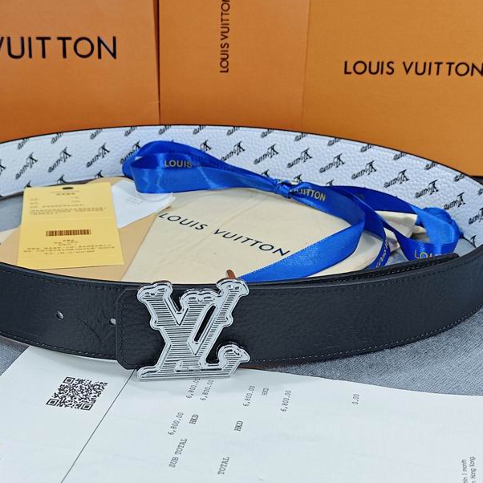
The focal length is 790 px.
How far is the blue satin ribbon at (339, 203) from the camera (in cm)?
48.2
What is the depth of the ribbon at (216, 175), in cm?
48.2
